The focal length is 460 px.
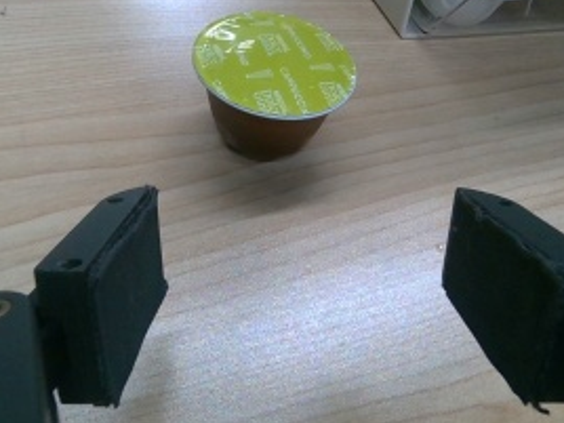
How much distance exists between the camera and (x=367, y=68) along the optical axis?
0.215 metres

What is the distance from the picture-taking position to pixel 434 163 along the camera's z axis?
186mm

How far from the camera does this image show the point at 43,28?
0.194m

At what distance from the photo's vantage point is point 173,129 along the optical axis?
0.173 metres

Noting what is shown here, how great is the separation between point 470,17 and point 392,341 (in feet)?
0.561

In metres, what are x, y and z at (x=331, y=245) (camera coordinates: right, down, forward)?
(0.017, 0.011, 0.154)

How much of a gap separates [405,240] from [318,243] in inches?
1.24

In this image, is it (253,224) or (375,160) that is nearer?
(253,224)

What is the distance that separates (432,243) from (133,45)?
0.483ft

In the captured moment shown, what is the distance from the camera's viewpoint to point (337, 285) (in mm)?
146

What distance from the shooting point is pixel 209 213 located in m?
0.153

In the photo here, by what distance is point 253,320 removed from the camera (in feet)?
0.440

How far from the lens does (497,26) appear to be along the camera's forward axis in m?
0.244

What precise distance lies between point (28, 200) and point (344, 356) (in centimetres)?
11.0

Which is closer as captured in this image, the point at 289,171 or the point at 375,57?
the point at 289,171

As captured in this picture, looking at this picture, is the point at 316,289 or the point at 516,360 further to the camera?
the point at 316,289

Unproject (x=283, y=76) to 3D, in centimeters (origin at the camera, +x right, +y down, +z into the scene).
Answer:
(0.0, -4.2, 14.4)

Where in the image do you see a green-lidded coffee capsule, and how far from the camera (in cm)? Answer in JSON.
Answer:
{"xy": [274, 81], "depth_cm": 14.2}
